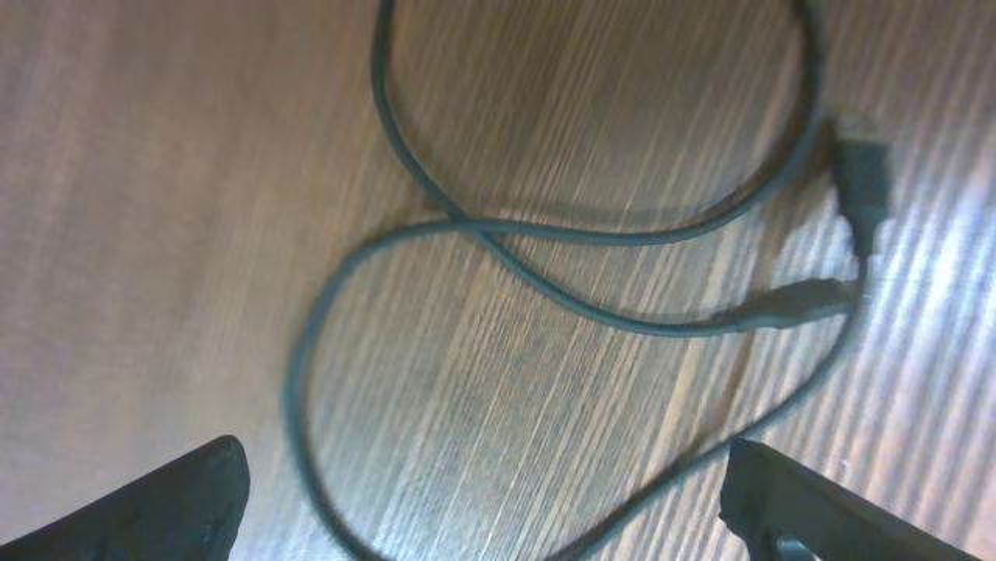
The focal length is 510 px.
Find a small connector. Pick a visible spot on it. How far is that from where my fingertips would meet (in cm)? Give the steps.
Where the fingertips would meet: at (492, 464), depth ≈ 9.5 cm
Small connector: at (862, 173), depth ≈ 15.7 cm
Forward = object depth - fingertip depth = 15.7 - 9.5 = 6.2 cm
Right of the fingertips ≈ 11.6 cm
Down from the fingertips ≈ -6.8 cm
Total distance = sqrt(forward^2 + right^2 + down^2) = sqrt(6.2^2 + 11.6^2 + (-6.8)^2) = 14.8 cm
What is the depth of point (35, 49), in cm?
17.2
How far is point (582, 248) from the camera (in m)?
0.166
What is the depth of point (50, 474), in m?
0.177
